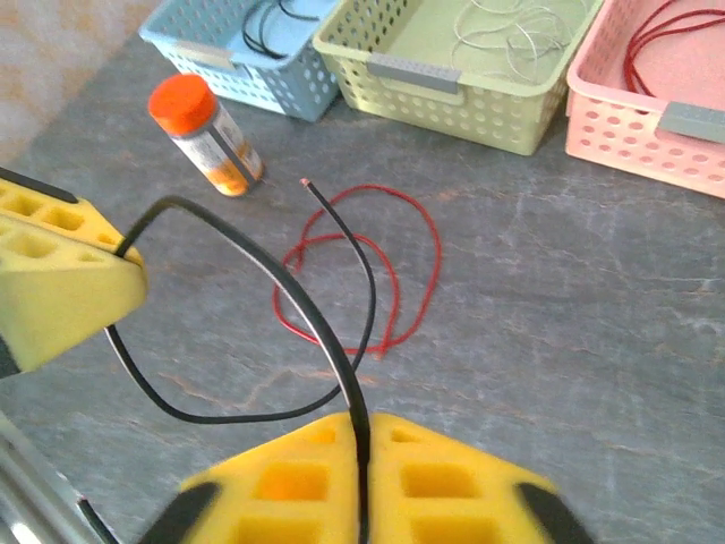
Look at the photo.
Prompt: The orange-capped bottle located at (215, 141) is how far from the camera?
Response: About 14.8 inches

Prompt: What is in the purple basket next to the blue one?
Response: The basket next to the blue one is pale green, not purple, and it holds white cord.

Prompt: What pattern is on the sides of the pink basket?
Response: Its sides have rows of small round holes.

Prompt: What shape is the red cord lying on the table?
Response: It lies in loose, overlapping loops.

